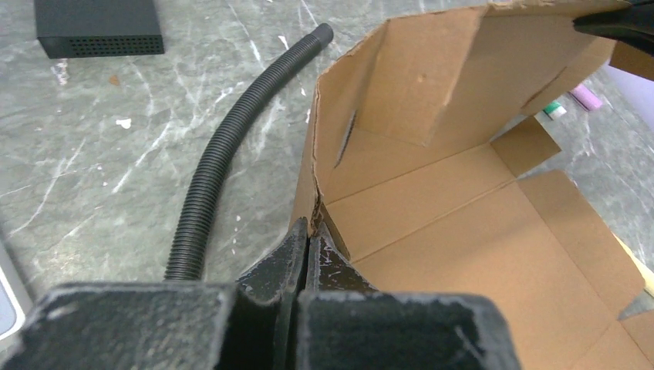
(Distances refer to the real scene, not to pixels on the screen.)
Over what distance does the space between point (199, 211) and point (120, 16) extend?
21.8cm

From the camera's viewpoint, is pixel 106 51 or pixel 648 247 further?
pixel 648 247

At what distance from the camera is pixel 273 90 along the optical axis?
1.123ft

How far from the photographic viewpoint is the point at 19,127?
272 millimetres

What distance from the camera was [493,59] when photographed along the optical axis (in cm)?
22.6

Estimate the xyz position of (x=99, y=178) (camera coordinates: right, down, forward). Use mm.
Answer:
(-187, -7, 272)

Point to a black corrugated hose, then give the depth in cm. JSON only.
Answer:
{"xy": [224, 146], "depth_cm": 29.2}

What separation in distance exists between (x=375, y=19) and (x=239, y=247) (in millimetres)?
377

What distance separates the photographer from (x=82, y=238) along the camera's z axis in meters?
0.250

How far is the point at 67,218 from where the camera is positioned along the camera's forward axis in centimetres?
25.2

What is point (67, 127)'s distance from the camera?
28.2cm

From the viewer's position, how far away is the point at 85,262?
0.798ft

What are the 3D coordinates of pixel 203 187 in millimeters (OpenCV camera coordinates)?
(-100, 0, 270)

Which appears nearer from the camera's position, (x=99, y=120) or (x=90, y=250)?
(x=90, y=250)

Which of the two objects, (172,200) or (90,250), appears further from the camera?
(172,200)

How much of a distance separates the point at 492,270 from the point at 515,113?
0.558 feet

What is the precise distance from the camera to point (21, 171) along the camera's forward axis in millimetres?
257

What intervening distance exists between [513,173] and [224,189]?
0.337 m
